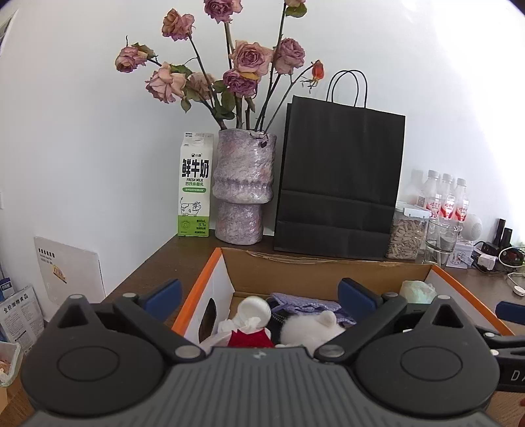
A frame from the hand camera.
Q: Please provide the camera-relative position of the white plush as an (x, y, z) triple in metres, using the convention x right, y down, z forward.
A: (0.039, 0.085, 0.172)
